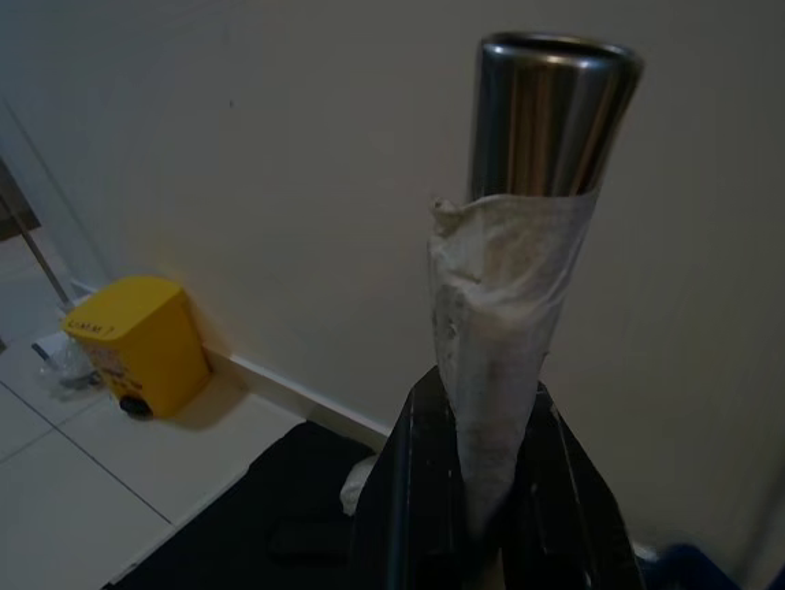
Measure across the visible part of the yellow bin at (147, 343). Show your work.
Actual size ≈ 20.2 cm
Edges: (103, 377), (188, 313)
Size in pixels = √((188 - 103)² + (377 - 313)²) = 106 px
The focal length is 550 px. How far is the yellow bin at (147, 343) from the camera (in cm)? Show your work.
Distance = focal length · actual size / size in pixels = 550 · 20.2 / 106 = 104.8 cm
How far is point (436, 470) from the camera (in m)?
0.065
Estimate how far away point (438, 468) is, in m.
0.065
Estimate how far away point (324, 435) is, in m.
1.017
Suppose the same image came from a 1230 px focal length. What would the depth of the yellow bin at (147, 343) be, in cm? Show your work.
Distance = focal length · actual size / size in pixels = 1230 · 20.2 / 106 = 234.4 cm
